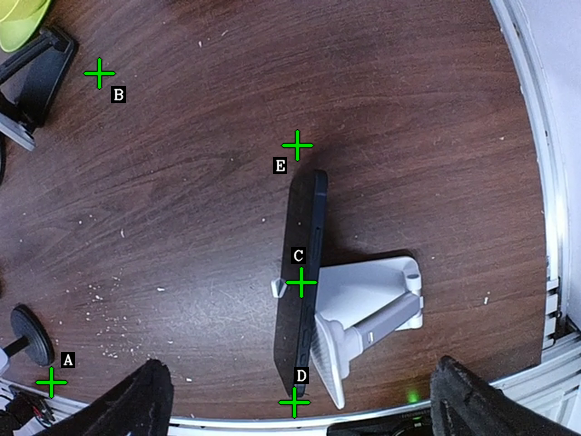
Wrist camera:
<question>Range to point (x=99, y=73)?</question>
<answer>24.8 centimeters</answer>
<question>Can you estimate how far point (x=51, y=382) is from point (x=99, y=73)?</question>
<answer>54.3 centimeters</answer>
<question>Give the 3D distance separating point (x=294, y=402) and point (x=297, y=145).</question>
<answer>25.7 centimeters</answer>
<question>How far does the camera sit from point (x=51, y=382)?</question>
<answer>38.9 centimeters</answer>
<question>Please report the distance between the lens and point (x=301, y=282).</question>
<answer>17.9 centimeters</answer>
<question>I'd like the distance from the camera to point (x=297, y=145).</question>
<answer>23.2 centimeters</answer>
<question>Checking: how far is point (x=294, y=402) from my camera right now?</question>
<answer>28.6 centimeters</answer>
